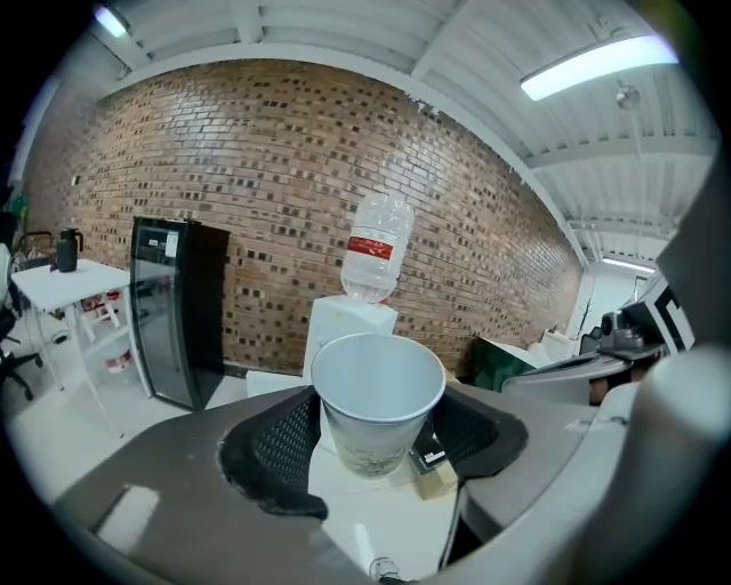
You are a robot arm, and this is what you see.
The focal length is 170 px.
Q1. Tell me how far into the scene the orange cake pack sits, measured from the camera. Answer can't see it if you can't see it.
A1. can't see it

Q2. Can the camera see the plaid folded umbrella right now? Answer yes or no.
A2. no

